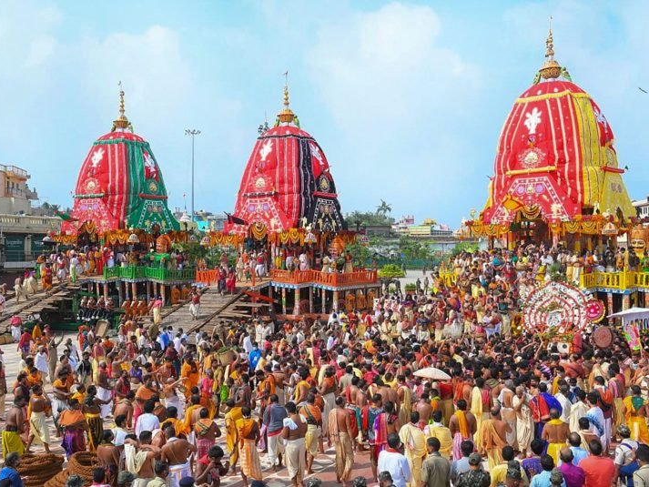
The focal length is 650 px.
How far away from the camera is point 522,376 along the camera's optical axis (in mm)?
10043

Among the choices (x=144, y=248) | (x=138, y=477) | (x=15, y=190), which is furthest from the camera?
(x=15, y=190)

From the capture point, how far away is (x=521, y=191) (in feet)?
91.0

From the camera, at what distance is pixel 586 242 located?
26.6 m

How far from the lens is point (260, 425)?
426 inches

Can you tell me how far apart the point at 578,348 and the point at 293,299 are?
15774 millimetres

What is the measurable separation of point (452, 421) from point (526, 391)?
1606mm

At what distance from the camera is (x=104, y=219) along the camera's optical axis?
114ft

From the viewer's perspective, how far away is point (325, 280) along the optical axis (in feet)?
86.2

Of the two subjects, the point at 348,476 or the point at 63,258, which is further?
the point at 63,258

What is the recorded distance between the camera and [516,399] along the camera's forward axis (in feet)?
30.5

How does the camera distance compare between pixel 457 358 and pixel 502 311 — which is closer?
pixel 457 358

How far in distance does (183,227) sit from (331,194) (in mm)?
23394

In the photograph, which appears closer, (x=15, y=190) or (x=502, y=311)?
(x=502, y=311)

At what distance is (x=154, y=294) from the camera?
1235 inches

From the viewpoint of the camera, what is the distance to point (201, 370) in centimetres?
1417

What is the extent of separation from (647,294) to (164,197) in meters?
25.5

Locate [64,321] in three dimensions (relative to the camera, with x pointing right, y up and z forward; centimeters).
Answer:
(-1130, -340, 2835)

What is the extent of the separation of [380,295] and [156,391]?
19418mm

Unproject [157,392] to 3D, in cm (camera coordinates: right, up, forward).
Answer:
(-274, -245, 1073)

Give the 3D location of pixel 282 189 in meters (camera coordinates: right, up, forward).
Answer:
(-1.93, 2.47, 29.98)

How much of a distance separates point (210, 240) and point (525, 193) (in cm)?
1444

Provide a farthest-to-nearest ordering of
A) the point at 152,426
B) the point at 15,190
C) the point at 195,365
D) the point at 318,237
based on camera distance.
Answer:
the point at 15,190
the point at 318,237
the point at 195,365
the point at 152,426
